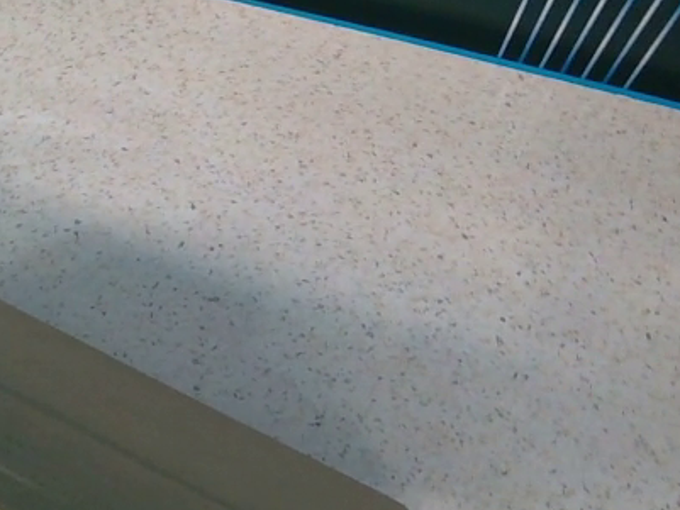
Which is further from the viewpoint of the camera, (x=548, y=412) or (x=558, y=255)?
(x=558, y=255)

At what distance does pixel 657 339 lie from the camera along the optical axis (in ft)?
1.504

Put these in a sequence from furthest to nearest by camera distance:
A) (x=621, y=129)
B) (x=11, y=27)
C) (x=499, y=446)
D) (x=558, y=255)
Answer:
(x=621, y=129) > (x=11, y=27) > (x=558, y=255) > (x=499, y=446)

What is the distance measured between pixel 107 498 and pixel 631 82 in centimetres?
57.9

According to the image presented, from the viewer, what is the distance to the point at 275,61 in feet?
1.783

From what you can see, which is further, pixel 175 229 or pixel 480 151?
pixel 480 151

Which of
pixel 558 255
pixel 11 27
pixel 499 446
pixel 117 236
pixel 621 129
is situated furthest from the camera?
pixel 621 129

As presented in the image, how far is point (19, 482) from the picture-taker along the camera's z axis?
13.3 cm

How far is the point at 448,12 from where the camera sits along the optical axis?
0.579 metres

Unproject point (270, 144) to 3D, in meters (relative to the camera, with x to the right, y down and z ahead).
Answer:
(-0.052, -0.081, 0.496)

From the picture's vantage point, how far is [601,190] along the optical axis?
523 millimetres

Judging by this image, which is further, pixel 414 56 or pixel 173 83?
pixel 414 56

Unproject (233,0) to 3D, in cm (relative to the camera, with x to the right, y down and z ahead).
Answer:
(-9.2, -21.6, 57.5)

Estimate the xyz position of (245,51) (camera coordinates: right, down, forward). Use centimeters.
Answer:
(-7.8, -16.4, 54.4)

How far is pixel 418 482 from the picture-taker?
0.378 metres

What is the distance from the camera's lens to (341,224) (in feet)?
1.531

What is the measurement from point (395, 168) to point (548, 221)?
0.380ft

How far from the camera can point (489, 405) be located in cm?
41.1

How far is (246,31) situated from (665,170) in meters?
0.349

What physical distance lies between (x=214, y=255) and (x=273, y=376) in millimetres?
94

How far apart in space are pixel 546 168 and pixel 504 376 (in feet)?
0.597

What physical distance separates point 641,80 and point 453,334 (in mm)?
313

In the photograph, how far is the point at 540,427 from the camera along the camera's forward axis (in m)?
0.409
